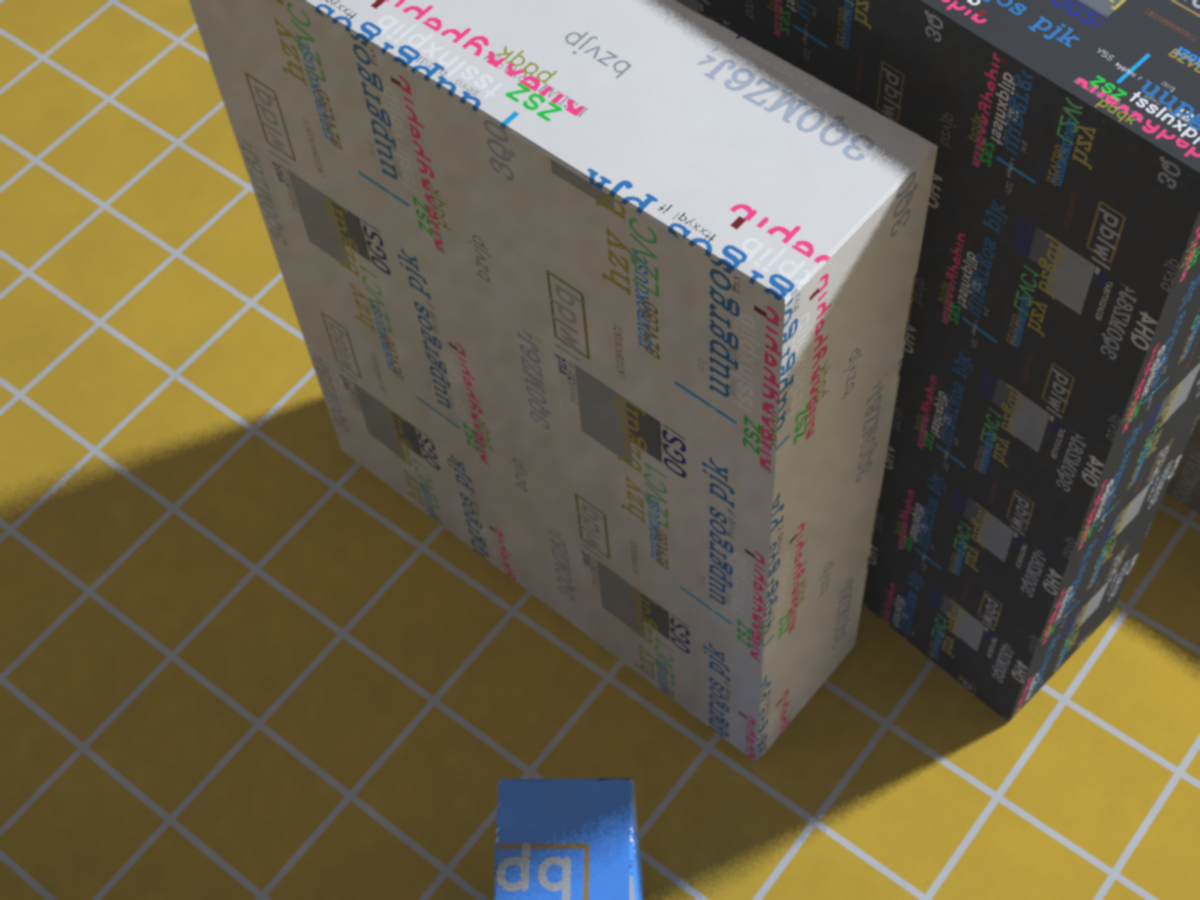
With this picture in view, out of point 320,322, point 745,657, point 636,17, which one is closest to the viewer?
point 636,17

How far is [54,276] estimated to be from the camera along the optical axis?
27.75 inches

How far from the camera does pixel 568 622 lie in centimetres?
61.1

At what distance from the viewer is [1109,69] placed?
36.5 centimetres

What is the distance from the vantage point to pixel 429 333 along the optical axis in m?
0.510

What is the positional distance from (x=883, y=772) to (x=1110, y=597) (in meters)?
0.095

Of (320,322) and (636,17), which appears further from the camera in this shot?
(320,322)

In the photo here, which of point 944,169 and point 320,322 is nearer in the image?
point 944,169

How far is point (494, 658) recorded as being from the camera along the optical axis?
60.5cm

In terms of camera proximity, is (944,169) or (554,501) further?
(554,501)

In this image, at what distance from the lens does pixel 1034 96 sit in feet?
1.215

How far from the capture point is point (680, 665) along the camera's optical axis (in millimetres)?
563

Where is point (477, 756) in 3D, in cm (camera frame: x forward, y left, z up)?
(58.6, 4.1, -10.3)

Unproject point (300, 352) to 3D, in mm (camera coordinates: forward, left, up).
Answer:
(678, 117, 38)

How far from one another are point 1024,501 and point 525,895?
0.571 ft

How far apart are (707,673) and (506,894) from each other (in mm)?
111

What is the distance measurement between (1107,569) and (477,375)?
0.671ft

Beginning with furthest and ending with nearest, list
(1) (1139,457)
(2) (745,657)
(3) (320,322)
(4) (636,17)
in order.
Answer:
(3) (320,322) > (2) (745,657) > (1) (1139,457) > (4) (636,17)

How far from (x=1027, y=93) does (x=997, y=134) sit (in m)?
0.017

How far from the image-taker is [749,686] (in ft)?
1.750

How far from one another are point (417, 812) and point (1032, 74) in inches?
12.88

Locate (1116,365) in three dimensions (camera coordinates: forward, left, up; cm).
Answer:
(41.0, -12.2, 2.0)

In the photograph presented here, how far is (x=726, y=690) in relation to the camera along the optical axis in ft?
1.804
